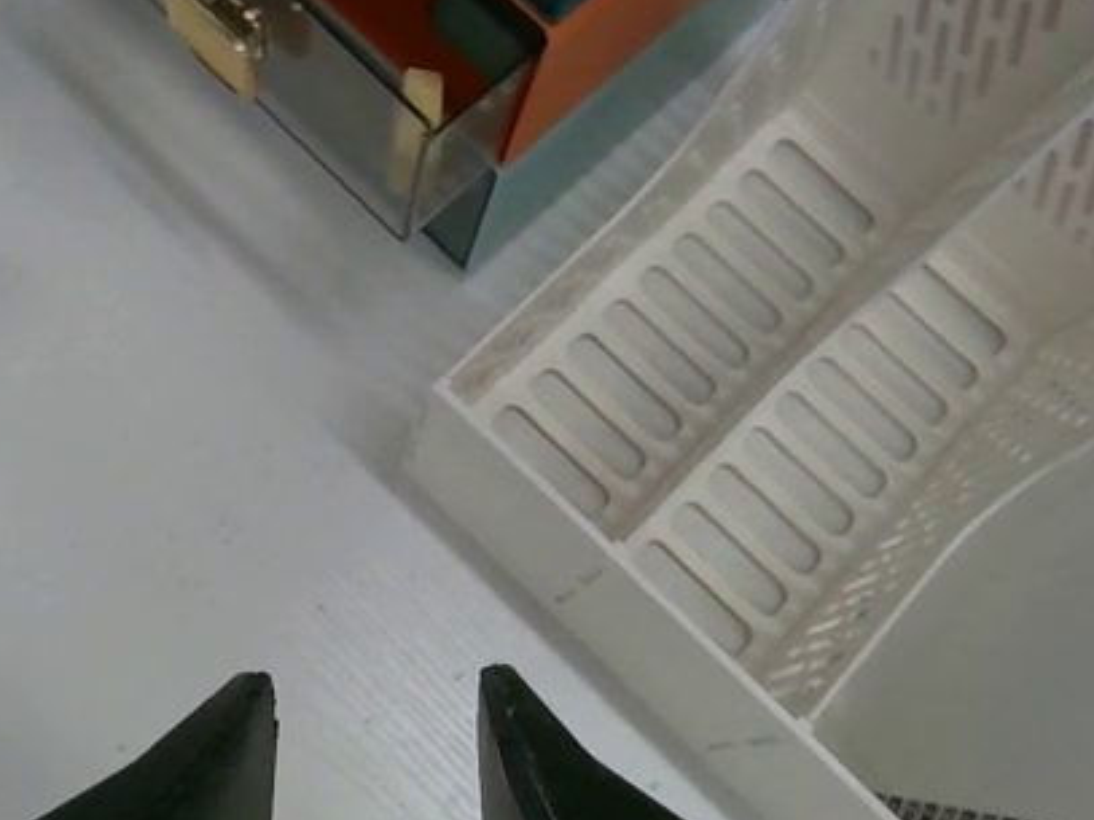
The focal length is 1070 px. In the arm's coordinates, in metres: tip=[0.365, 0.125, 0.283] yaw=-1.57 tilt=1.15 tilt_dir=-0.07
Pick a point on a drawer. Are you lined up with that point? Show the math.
Drawer: at (393, 36)
Spot straight below the gripper: (307, 794)
Error right in the image ≈ 0.023 m
Error up in the image ≈ 0.256 m
Image right, in the arm's axes = (cos(yaw), sin(yaw)) = (cos(-1.57), sin(-1.57)) = (0.001, -1.000)
Image up, in the arm's axes = (-sin(yaw), cos(yaw)) = (1.000, 0.001)
Move = error right × image right + error up × image up = 0.023 × (0.001, -1.000) + 0.256 × (1.000, 0.001) = (0.256, -0.023) m
New position = tip + move = (0.365, 0.125) + (0.256, -0.023) = (0.621, 0.102) m
Length of the move = √(0.256² + (-0.023)²) = 0.257 m
Lined up (within 0.02 m)? 0.257 ≥ 0.02, so no
